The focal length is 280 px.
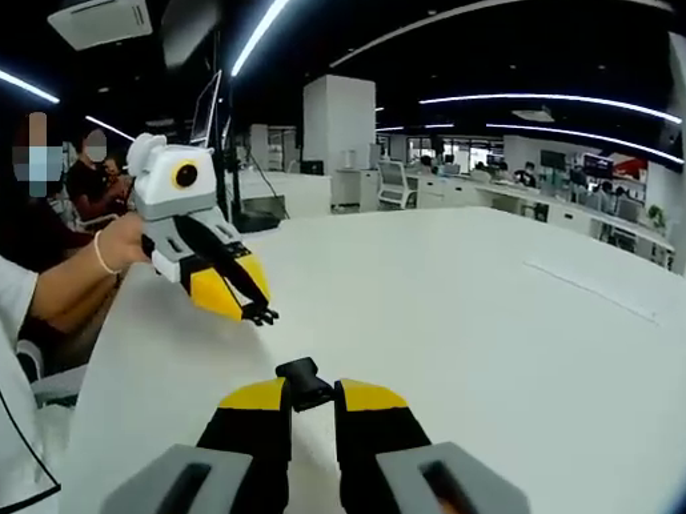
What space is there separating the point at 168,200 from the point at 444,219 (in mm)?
667

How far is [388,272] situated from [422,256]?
0.091 metres

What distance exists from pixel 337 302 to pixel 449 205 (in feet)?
8.832

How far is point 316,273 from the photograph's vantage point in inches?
13.92

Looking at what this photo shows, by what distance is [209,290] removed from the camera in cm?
19.6

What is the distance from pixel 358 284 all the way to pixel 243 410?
0.836 feet

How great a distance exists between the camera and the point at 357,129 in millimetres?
4697

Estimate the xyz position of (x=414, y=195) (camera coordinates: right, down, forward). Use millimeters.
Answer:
(860, -731, 3217)

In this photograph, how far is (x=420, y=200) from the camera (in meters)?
3.020

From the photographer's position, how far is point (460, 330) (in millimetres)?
235

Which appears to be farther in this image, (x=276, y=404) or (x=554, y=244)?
(x=554, y=244)

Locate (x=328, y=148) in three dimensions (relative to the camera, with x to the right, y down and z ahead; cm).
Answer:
(-22.4, -185.5, 456.1)

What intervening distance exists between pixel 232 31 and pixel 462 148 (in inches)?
186.73

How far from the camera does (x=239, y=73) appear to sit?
406.7cm

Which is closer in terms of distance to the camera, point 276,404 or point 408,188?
point 276,404

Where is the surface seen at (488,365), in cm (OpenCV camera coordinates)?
(11.5, 8.3, 18.8)

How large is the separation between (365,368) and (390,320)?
0.236 feet

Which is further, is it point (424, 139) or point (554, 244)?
point (424, 139)

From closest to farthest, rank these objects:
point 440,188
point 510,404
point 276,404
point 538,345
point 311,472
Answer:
point 276,404, point 311,472, point 510,404, point 538,345, point 440,188

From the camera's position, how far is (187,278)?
19.9 cm

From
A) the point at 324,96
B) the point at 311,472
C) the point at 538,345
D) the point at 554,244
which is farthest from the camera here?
the point at 324,96

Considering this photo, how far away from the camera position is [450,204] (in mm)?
2658

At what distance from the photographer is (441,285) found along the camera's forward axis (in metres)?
0.326
